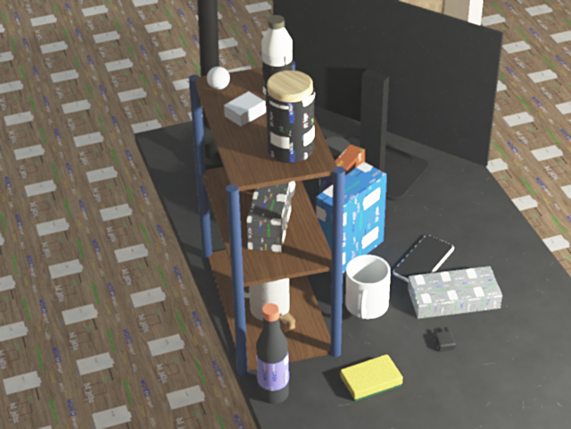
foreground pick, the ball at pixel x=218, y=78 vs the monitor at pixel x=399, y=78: The ball.
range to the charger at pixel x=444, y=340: 2.46 metres.
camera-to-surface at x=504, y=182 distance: 4.08 metres.
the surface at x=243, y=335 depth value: 2.35 metres.
